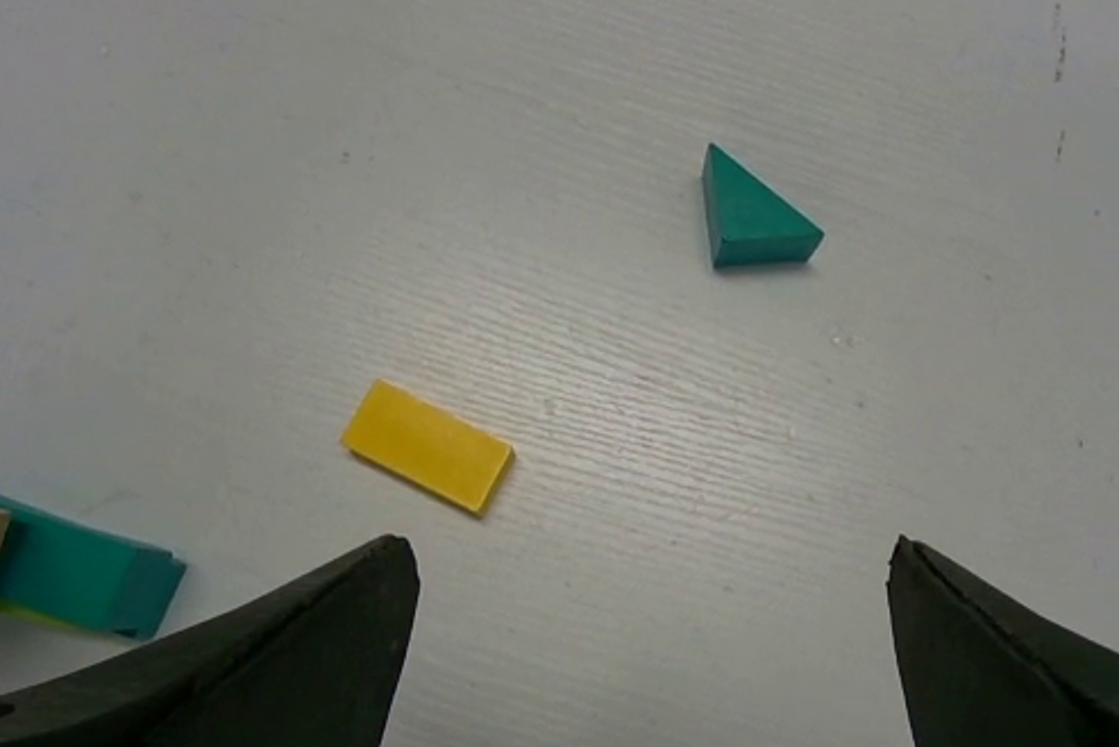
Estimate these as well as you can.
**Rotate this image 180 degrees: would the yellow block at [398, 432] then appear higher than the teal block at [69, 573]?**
No

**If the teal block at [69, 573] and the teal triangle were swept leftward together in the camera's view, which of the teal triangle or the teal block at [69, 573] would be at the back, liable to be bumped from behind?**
The teal triangle

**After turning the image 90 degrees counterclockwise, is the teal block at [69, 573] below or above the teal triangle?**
Below

